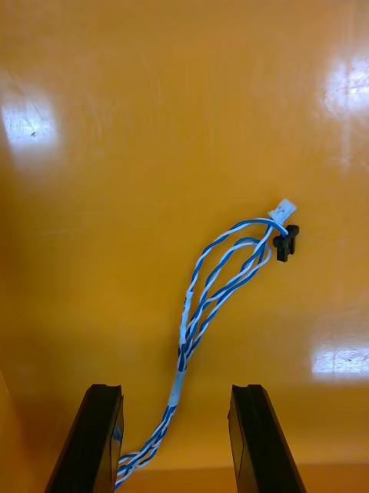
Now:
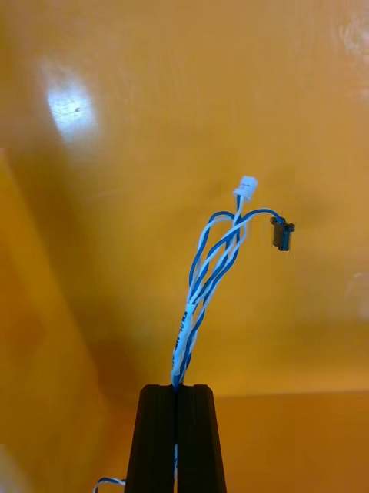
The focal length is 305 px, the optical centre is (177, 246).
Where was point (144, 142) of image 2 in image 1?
[107, 179]
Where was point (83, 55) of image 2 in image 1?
[48, 77]
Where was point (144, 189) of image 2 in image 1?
[102, 230]
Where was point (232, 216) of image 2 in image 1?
moved
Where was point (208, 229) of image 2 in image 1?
moved
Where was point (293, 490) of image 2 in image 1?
out of view
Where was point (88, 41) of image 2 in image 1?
[56, 64]
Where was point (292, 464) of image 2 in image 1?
out of view
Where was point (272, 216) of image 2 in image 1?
moved
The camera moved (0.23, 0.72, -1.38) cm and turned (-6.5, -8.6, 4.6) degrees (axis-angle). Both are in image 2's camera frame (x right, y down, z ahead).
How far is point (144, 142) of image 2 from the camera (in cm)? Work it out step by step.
Match in image 1: (107, 179)
Lens distortion: small
With the camera's turn undone = (107, 179) rotated by (6.5, 8.6, -4.6) degrees = (146, 148)
Shift in y = 148 - 142 = 6 px, too small to triangulate
Depth ≈ 13.2 cm
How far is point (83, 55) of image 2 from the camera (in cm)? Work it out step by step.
Match in image 1: (48, 77)
Lens distortion: small
With the camera's turn undone = (48, 77) rotated by (6.5, 8.6, -4.6) degrees = (78, 49)
Shift in y = 49 - 55 = -6 px, too small to triangulate
Depth ≈ 12.2 cm
